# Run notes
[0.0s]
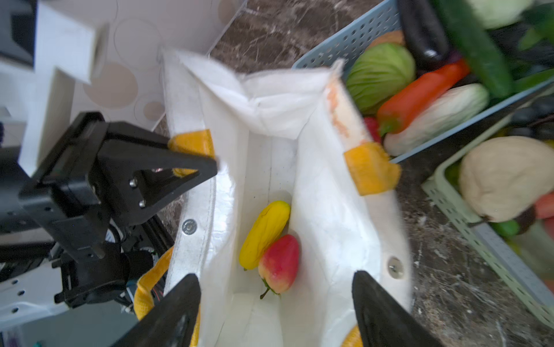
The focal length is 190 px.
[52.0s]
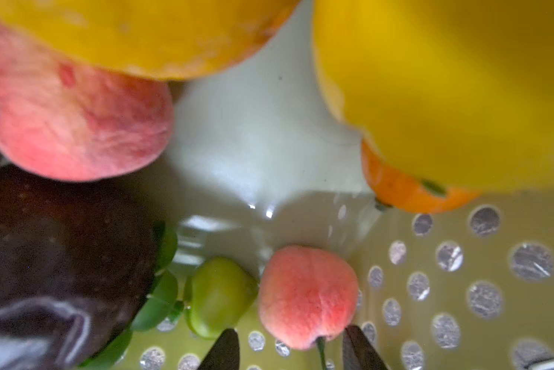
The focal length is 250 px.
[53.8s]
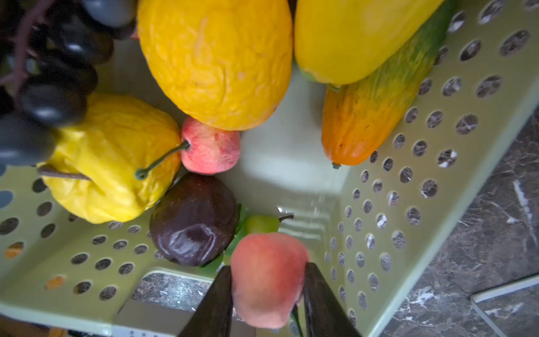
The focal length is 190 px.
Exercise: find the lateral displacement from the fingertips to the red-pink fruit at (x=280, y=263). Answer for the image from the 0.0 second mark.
Right: 0.8cm.
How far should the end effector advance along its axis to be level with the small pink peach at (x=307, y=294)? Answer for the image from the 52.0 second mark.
0.9cm.
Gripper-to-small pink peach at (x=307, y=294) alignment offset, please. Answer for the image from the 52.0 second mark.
Right: 0.7cm, up: 1.3cm.
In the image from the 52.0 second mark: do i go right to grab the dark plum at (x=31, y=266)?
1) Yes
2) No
2) No
